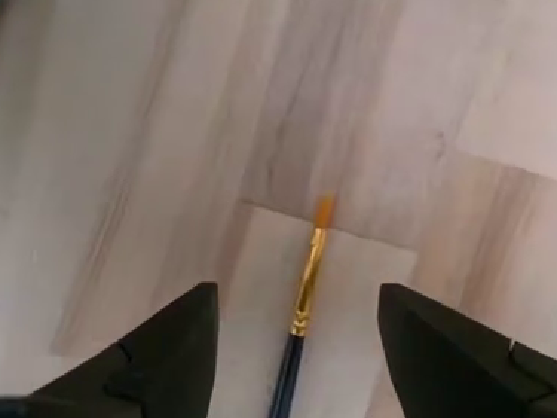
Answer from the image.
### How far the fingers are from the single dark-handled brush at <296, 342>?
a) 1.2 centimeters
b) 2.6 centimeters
a) 1.2 centimeters

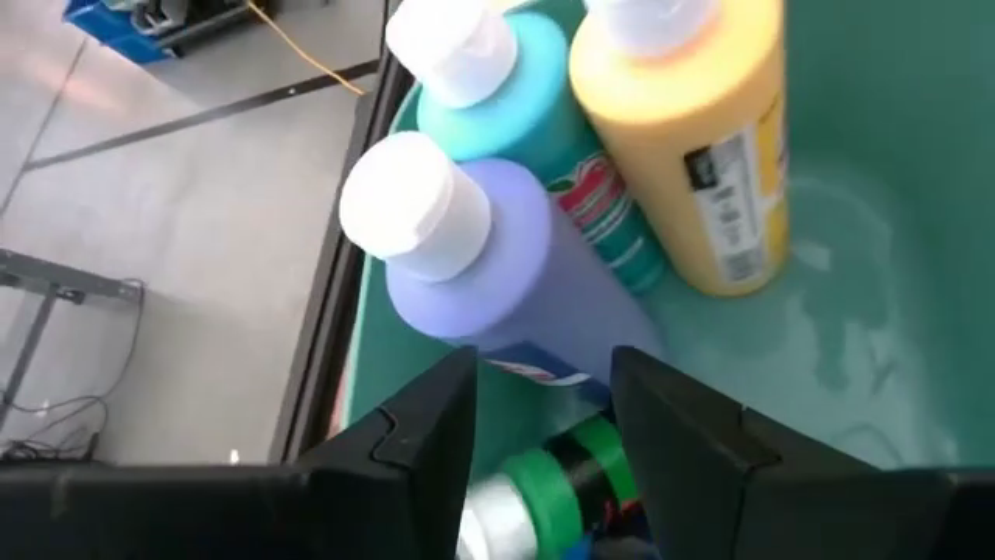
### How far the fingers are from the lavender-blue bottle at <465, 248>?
3.2 centimeters

